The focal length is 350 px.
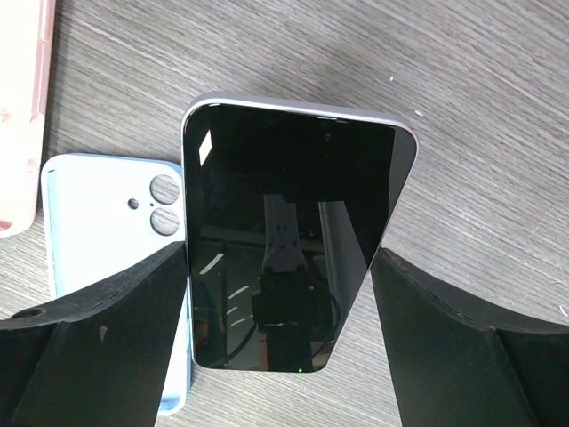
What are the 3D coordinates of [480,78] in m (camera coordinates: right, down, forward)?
(0.094, -0.065, 0.167)

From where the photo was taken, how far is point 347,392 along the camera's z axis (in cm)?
21.5

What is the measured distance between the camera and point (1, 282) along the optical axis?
200mm

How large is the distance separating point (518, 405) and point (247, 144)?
0.312ft

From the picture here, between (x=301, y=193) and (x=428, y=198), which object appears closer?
(x=301, y=193)

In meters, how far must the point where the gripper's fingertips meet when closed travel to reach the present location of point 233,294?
0.029

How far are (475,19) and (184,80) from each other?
14.0 cm

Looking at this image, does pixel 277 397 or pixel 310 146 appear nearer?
pixel 310 146

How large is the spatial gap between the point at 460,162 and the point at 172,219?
15.4 centimetres

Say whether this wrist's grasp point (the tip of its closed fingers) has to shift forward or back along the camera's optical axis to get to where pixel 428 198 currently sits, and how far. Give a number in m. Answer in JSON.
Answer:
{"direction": "forward", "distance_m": 0.033}

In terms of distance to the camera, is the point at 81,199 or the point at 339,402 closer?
the point at 81,199

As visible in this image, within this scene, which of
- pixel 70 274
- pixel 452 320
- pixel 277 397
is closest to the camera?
pixel 452 320

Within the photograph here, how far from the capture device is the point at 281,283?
155 millimetres

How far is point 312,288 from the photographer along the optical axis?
6.21 inches

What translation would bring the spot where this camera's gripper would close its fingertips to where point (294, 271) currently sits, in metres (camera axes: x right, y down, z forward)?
(0.007, 0.007, 0.002)

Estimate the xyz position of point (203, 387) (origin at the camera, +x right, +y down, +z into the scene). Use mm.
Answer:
(-52, 109, 216)

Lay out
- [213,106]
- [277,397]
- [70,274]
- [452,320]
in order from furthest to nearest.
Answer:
1. [277,397]
2. [70,274]
3. [213,106]
4. [452,320]

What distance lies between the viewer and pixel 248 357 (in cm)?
18.0

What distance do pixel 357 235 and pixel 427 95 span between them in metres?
0.083

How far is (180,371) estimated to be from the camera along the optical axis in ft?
0.694

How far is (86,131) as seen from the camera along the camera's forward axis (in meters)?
0.177

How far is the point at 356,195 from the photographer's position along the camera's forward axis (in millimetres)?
128

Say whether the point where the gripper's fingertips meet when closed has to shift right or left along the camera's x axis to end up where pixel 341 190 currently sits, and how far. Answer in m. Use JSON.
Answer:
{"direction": "right", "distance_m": 0.023}

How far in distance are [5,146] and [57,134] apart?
0.095ft

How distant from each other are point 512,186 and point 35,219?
10.14 inches

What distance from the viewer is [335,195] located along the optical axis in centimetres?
12.8

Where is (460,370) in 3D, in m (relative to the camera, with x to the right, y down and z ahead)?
(0.038, 0.034, 0.074)
